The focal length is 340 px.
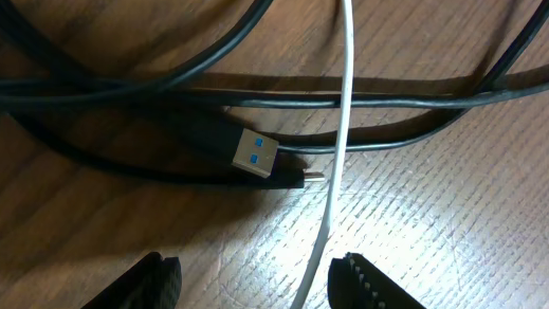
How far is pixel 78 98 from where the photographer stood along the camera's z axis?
0.09m

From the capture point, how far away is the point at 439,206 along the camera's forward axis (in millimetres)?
140

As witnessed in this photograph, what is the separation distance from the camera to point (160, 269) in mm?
94

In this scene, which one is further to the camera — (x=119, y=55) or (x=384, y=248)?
(x=384, y=248)

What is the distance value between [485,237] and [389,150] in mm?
60

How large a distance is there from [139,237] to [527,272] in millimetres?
164

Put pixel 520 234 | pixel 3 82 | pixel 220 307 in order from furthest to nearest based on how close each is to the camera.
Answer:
pixel 520 234 → pixel 220 307 → pixel 3 82

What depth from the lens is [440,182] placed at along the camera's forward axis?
138 millimetres

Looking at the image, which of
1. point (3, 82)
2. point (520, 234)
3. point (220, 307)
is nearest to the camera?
point (3, 82)

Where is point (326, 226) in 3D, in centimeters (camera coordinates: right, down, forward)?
(1.9, 2.7, 12.9)

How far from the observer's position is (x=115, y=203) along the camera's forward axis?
110 millimetres

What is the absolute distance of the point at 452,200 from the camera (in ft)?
0.46

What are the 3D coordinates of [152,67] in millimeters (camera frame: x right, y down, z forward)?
(-38, -28, 106)

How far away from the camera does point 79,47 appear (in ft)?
0.33

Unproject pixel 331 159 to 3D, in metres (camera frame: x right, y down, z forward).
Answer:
(0.020, 0.002, 0.126)

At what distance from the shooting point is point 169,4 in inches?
4.10

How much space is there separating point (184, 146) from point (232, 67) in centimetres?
3.0

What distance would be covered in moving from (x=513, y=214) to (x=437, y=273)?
0.135 ft

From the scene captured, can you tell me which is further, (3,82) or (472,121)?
(472,121)

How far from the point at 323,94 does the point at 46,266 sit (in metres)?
0.11

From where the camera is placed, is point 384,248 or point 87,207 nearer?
point 87,207

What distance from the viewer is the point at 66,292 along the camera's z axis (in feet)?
0.37
